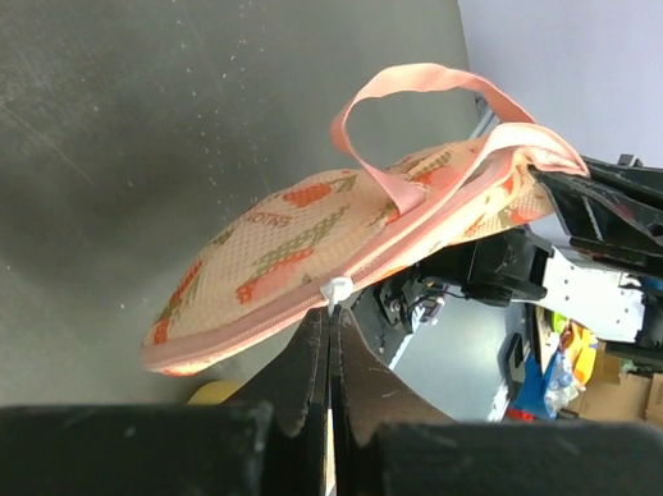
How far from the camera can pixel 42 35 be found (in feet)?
0.858

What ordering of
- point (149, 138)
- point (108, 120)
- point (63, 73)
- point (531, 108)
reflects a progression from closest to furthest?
1. point (63, 73)
2. point (108, 120)
3. point (149, 138)
4. point (531, 108)

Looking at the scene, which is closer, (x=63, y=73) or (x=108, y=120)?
(x=63, y=73)

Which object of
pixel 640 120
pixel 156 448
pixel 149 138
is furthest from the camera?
pixel 640 120

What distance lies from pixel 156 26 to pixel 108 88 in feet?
0.178

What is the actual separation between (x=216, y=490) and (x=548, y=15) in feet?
2.487

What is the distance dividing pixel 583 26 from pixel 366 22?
1.095 ft

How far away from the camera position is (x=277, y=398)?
8.1cm

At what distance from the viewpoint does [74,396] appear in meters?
0.300

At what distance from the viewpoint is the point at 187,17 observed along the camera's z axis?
32.9cm

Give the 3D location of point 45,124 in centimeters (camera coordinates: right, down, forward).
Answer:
(-15.5, -6.7, 26.9)

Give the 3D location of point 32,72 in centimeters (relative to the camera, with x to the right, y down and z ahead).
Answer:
(-15.7, -9.3, 26.0)

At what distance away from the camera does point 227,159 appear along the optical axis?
372 millimetres

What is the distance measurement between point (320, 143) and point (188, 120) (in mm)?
145

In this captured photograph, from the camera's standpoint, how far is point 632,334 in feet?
1.979

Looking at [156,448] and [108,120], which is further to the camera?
[108,120]

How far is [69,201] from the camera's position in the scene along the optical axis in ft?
0.930

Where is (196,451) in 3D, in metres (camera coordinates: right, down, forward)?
(-0.009, 0.013, 0.032)

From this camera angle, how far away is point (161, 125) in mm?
325

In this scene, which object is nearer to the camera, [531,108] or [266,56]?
[266,56]

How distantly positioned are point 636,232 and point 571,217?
40 millimetres

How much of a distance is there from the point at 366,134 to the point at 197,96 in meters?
0.210

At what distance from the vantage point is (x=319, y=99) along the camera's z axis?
0.446 metres
